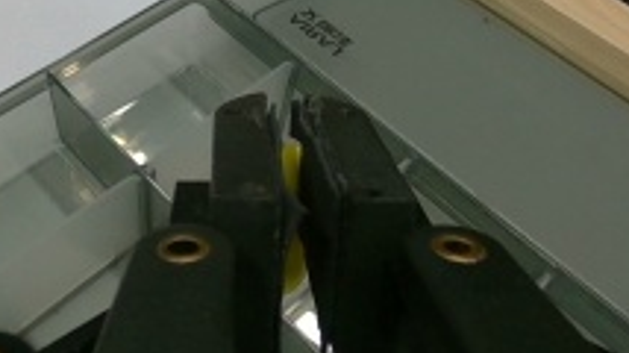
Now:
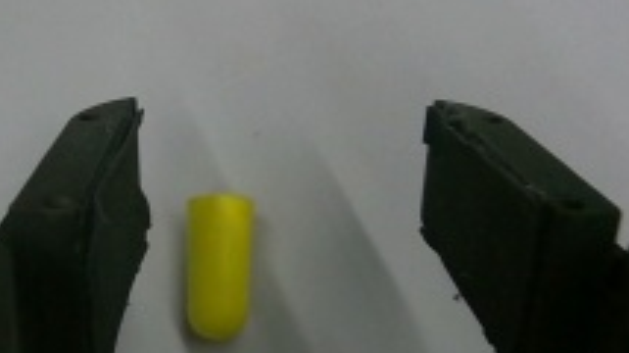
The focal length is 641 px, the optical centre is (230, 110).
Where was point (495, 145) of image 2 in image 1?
on the gripper
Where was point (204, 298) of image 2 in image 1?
out of view
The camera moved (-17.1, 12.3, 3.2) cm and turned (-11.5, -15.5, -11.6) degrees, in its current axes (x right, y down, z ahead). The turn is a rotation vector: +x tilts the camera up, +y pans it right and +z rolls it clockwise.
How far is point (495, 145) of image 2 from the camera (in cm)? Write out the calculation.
Match in image 1: it moves with the camera, so can't triangulate
Depth ≈ 8.1 cm
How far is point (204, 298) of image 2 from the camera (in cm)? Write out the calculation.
Match in image 1: out of view, so can't triangulate
Depth ≈ 11.3 cm
